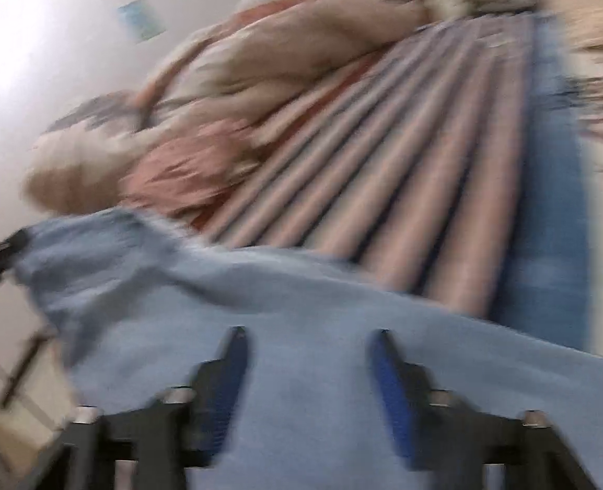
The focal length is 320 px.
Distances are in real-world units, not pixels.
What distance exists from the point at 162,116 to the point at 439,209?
2.226ft

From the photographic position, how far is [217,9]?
8.136 ft

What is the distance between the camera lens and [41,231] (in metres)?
0.31

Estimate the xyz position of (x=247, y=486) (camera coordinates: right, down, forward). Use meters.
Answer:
(-0.029, 0.129, 0.135)

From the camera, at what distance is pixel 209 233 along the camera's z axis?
0.45 meters

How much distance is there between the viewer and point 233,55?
25.88 inches

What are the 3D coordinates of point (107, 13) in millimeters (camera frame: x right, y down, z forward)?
(-1576, -1887, 1727)

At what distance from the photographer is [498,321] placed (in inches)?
7.17

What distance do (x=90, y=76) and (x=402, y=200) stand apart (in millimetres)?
2561

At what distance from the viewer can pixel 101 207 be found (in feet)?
2.12

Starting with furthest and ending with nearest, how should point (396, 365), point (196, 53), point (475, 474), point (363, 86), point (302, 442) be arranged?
point (196, 53), point (363, 86), point (302, 442), point (396, 365), point (475, 474)

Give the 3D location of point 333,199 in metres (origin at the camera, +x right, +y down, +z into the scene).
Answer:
(0.037, -0.053, 0.372)

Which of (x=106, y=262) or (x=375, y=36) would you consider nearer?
(x=106, y=262)

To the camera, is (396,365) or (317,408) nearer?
(396,365)

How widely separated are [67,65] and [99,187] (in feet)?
6.67

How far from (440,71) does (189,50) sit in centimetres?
64.1

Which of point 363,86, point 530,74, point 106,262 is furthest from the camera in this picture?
point 363,86

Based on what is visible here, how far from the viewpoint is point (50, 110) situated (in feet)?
5.30

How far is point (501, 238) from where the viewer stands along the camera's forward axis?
0.746ft

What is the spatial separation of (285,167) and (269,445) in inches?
16.13

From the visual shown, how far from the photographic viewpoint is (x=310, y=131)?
55.9 centimetres

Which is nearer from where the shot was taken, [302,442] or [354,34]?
[302,442]

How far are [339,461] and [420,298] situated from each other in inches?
5.30
